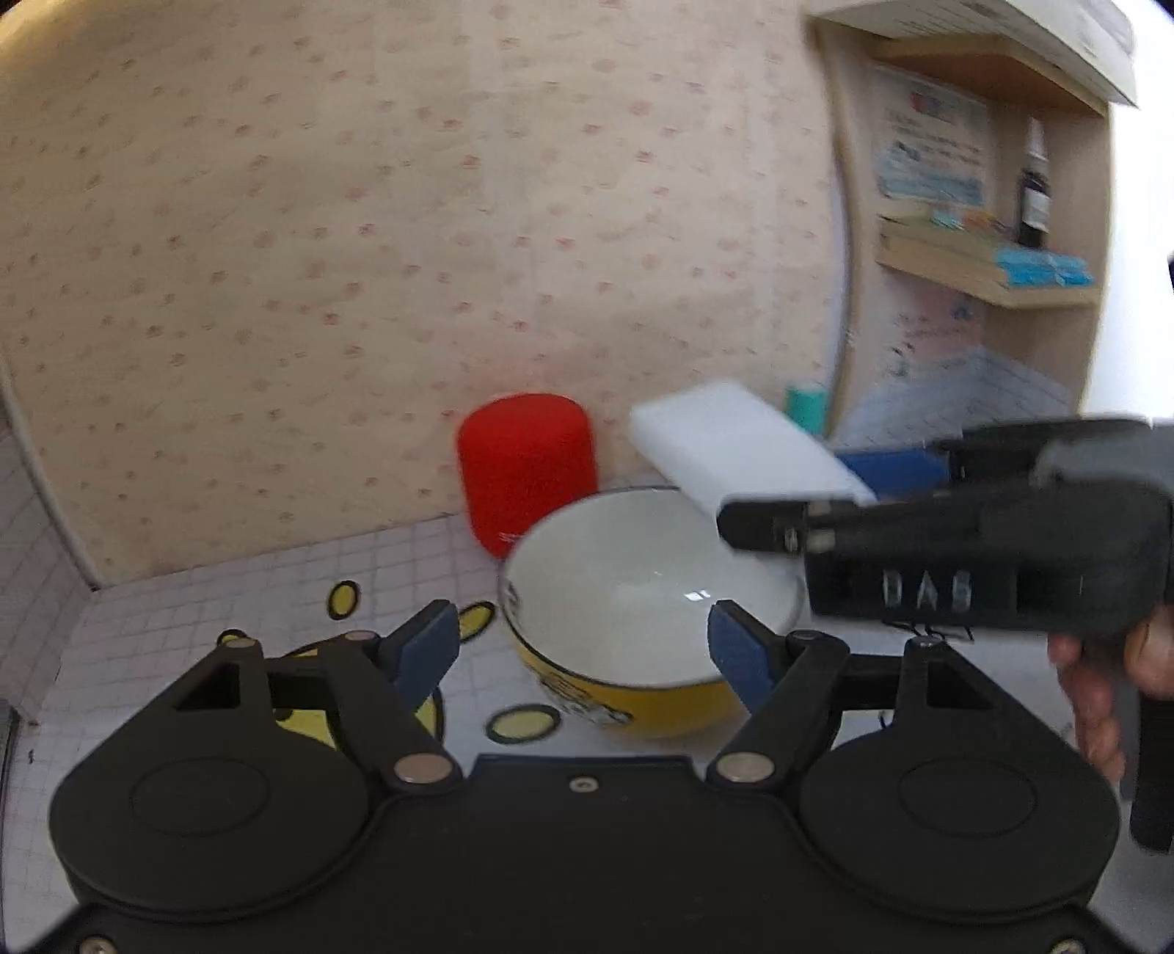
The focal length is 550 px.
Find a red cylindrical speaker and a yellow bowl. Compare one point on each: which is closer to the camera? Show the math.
Red cylindrical speaker: at (523, 448), depth ≈ 26.8 cm
Yellow bowl: at (609, 591), depth ≈ 23.7 cm
Comparison: 23.7 < 26.8
Closer to the camera: yellow bowl
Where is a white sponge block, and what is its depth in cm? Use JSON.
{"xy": [715, 439], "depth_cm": 20.3}
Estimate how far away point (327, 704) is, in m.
0.083
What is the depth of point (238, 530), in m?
0.306
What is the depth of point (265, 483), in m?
0.299
